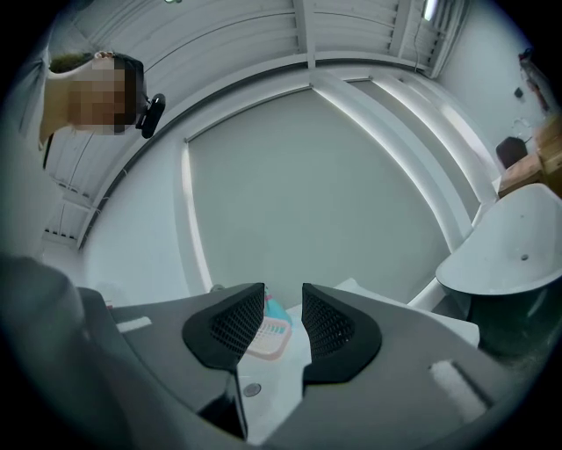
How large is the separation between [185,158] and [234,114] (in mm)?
680

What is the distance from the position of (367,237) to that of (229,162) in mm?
1103

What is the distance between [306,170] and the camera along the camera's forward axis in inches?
33.37

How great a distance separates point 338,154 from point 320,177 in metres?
0.261

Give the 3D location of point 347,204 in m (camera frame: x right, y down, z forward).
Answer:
(0.397, -0.104, 0.755)

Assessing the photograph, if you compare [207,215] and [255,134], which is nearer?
[207,215]

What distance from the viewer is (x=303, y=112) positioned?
103.0 cm

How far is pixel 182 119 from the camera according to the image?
1.063 metres

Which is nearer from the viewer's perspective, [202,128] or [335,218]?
[335,218]

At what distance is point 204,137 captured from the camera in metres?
1.117

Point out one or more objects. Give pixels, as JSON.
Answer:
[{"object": "dish", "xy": [267, 340]}]

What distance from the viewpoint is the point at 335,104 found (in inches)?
40.22

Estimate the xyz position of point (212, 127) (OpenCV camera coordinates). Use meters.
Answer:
(-0.734, -1.008, 1.146)

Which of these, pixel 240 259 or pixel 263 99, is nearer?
pixel 240 259

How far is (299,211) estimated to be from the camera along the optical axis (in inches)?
30.68

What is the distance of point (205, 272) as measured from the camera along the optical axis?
29.19 inches

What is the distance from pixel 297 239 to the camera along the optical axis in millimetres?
737

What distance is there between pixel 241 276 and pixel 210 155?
1.036 meters
